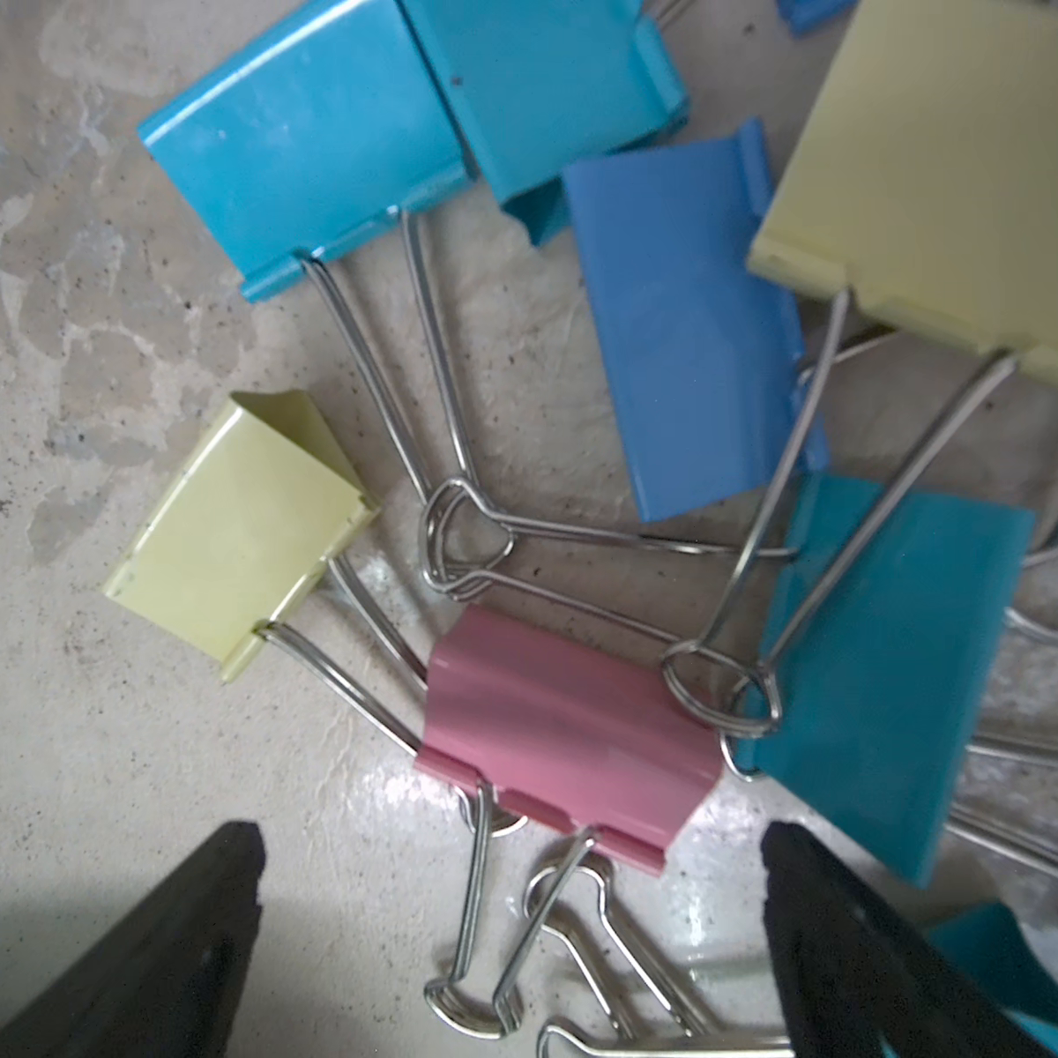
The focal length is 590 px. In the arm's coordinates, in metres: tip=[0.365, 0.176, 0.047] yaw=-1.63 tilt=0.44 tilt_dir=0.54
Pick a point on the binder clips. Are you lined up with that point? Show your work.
Binder clips: at (567, 733)
Going straight down, the gripper lands at: (539, 801)
Gap right in the image ~ 0.005 m
Gap up in the image ~ 0.013 m
Image right, in the arm's axes = (cos(yaw), sin(yaw)) = (cos(-1.63), sin(-1.63)) = (-0.059, -0.998)
Image up, in the arm's axes = (-sin(yaw), cos(yaw)) = (0.998, -0.059)
Move = gap right * image right + gap up * image up = 0.005 * (-0.059, -0.998) + 0.013 * (0.998, -0.059) = (0.013, -0.006) m
Target = tip + move = (0.365, 0.176) + (0.013, -0.006) = (0.378, 0.170) m
Length of the move = sqrt(0.013**2 + (-0.006)**2) = 0.014 m
Lined up (within 0.02 m)? 0.014 < 0.02, so yes
